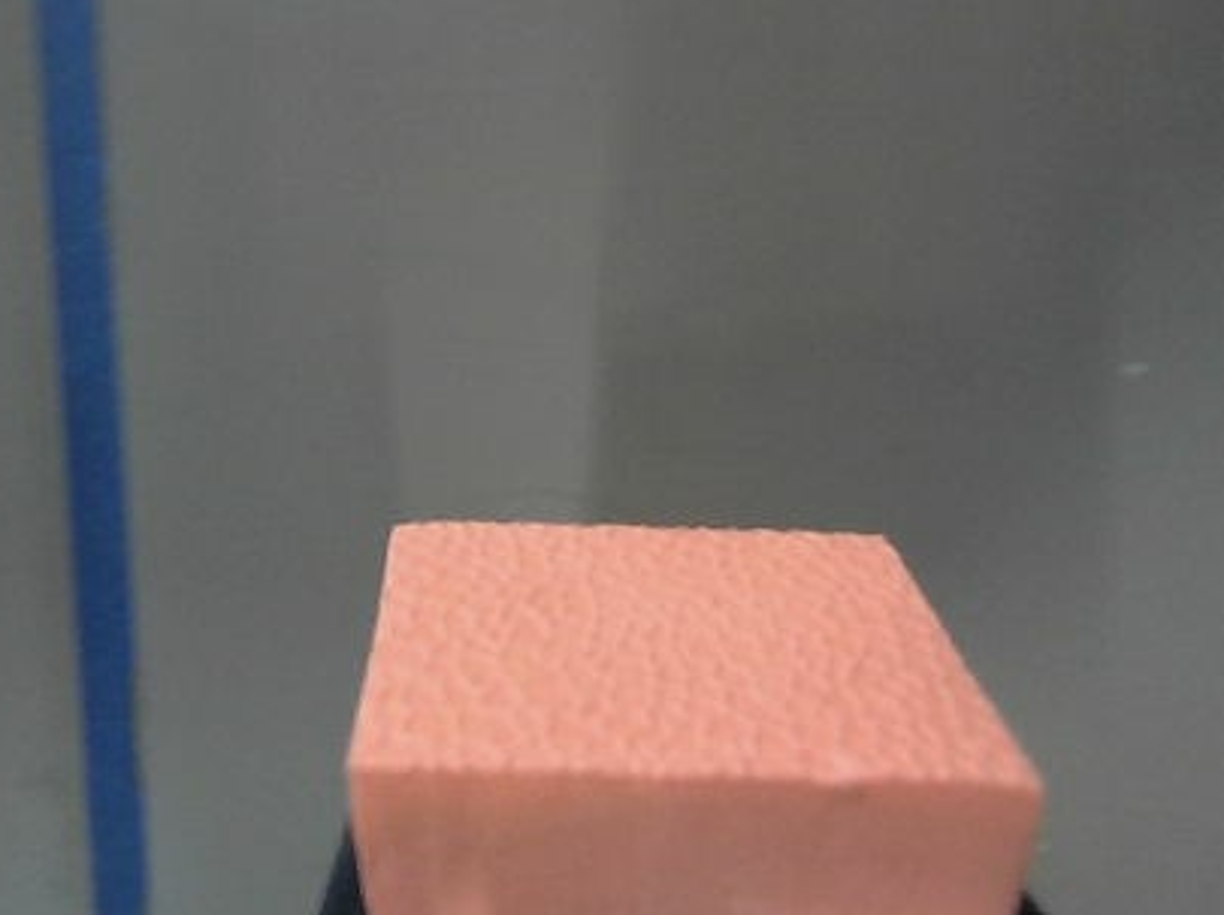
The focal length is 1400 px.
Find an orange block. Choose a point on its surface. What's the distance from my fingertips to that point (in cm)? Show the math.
Where the fingertips would meet: pixel (654, 871), depth ≈ 16.0 cm
Orange block: pixel (696, 801), depth ≈ 11.6 cm
Forward = object depth - fingertip depth = 11.6 - 16.0 = -4.4 cm
Right of the fingertips ≈ 0.0 cm
Down from the fingertips ≈ -2.2 cm
Straight-line distance = √(forward² + right² + down²) = √((-4.4)² + 0.0² + (-2.2)²) = 4.9 cm
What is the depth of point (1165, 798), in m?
0.243
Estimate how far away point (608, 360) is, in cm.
23.2
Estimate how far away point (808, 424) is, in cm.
23.4
